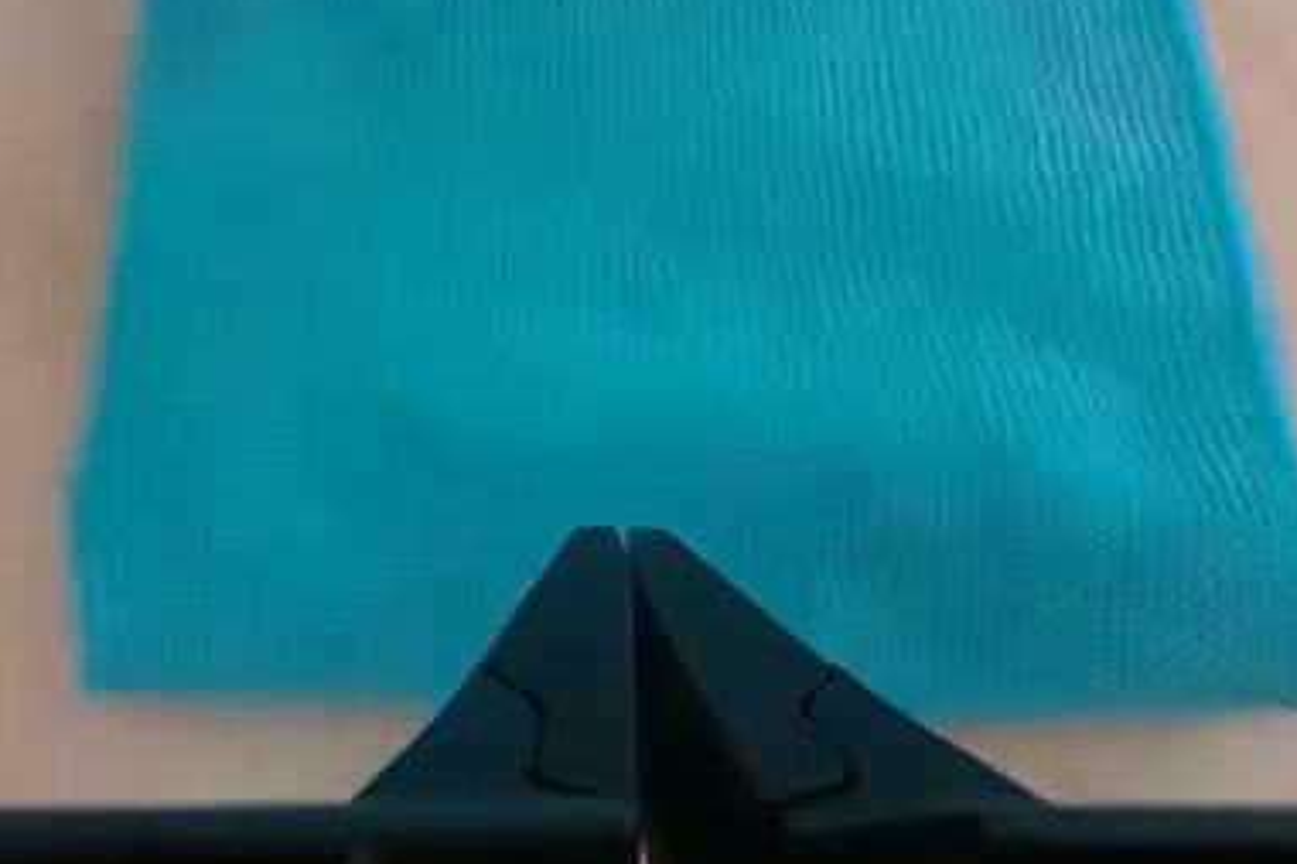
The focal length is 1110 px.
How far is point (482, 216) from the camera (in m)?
0.16
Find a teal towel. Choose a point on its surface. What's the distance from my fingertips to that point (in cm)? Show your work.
Where the fingertips would meet: pixel (654, 569), depth ~ 10.9 cm
Teal towel: pixel (684, 216), depth ~ 15.7 cm
Ahead = object depth - fingertip depth = 15.7 - 10.9 = 4.8 cm
Right of the fingertips ~ 0.9 cm
Down from the fingertips ~ -4.2 cm
Total distance = sqrt(ahead**2 + right**2 + down**2) = sqrt(4.8**2 + 0.9**2 + (-4.2)**2) = 6.4 cm
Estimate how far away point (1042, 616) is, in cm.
13.6
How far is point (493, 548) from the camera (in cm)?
14.6
